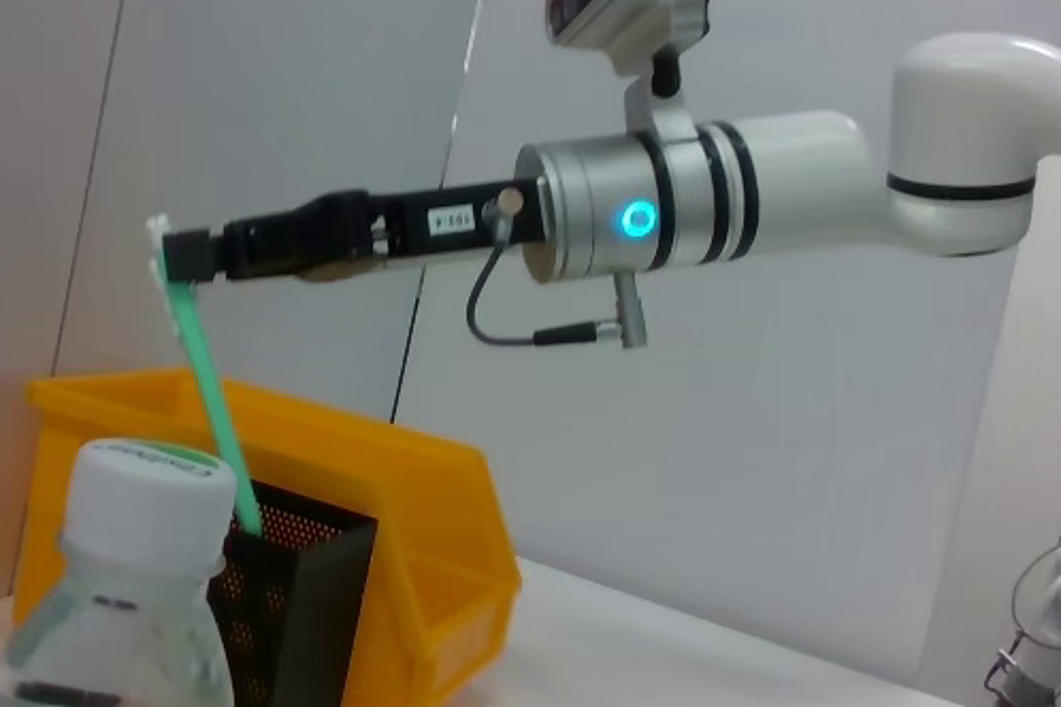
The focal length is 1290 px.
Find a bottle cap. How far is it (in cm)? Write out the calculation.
Position in the image: (152, 503)
Edges: (71, 490), (228, 521)
Size in pixels = √((228 - 71)² + (521 - 490)²) = 160 px
True size ≈ 3.0 cm
Distance = focal length · true size / size in pixels = 1290 · 3.0 / 160 = 24.2 cm
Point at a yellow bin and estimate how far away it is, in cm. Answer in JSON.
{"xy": [444, 567], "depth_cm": 67.1}
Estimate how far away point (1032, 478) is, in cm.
232.2
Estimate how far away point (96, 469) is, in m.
0.244
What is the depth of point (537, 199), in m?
0.522
